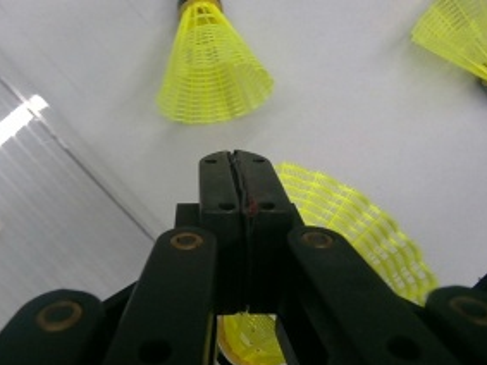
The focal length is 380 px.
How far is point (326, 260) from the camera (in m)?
0.074
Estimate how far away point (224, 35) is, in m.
0.196
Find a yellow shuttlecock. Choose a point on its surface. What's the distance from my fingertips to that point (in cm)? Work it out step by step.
Where the fingertips would meet: at (228, 190), depth ≈ 10.8 cm
Yellow shuttlecock: at (217, 81), depth ≈ 23.2 cm
Ahead = object depth − fingertip depth = 23.2 − 10.8 = 12.4 cm
Right of the fingertips ≈ -0.1 cm
Down from the fingertips ≈ -7.3 cm
Total distance = √(ahead² + right² + down²) = √(12.4² + (-0.1)² + (-7.3)²) = 14.4 cm
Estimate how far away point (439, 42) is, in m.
0.240
